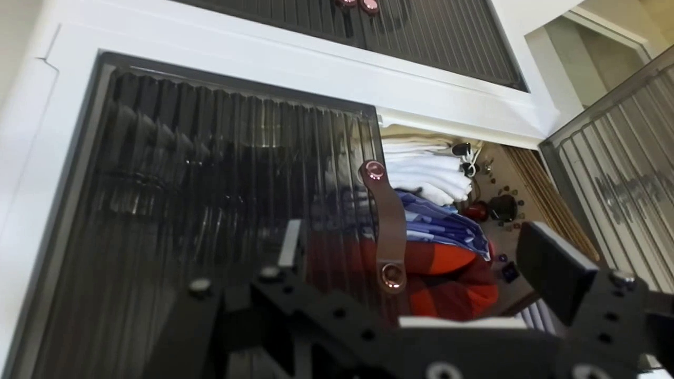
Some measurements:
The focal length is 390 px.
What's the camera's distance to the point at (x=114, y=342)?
The depth is 19.6 cm.

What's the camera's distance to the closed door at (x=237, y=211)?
The depth is 25.3 cm.

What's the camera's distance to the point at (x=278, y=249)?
The depth is 25.1 cm.

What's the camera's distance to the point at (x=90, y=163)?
The depth is 23.4 cm.

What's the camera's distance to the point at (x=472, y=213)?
The depth is 40.2 cm.

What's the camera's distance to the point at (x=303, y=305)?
The depth is 9.6 cm.

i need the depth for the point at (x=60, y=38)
It's roughly 25.6 cm from the lens.

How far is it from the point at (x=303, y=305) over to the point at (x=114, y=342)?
I'd say 15.2 cm.

